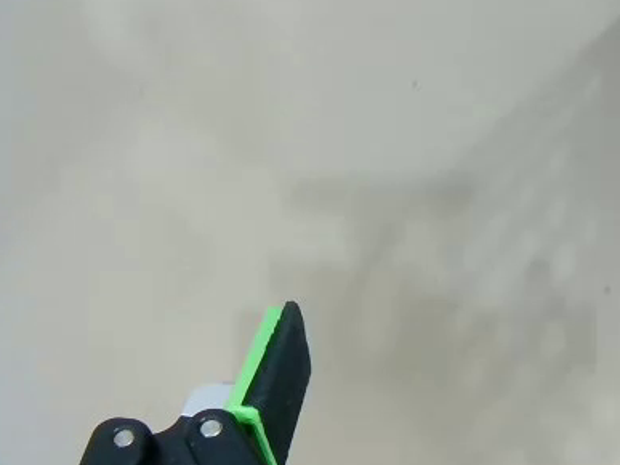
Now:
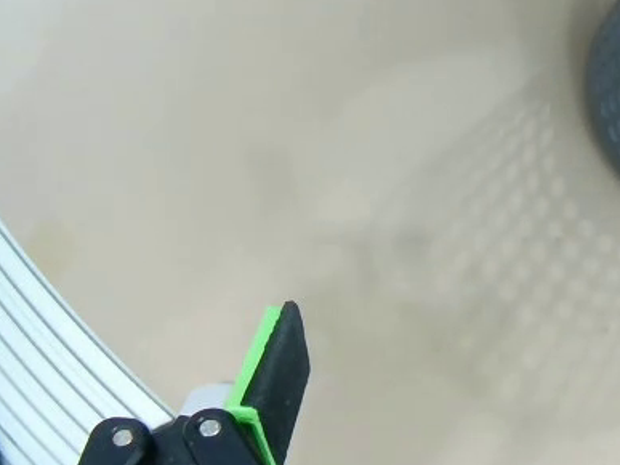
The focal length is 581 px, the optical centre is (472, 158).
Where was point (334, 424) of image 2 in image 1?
out of view
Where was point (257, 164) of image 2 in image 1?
[153, 180]
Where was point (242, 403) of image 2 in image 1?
on the gripper
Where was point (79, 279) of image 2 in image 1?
out of view
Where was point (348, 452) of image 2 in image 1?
out of view
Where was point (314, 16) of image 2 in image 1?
out of view
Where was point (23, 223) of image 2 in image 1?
out of view
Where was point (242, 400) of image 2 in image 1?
on the gripper
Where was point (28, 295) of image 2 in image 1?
out of view
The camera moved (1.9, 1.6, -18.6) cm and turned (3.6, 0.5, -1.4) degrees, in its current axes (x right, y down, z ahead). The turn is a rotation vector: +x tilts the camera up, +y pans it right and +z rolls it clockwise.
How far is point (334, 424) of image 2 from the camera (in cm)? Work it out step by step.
In image 1: out of view, so can't triangulate
Depth by eye ≈ 38.6 cm
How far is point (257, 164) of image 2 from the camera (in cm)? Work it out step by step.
In image 1: (153, 180)
Lens distortion: too large to triangulate
Depth by eye ≈ 40.9 cm
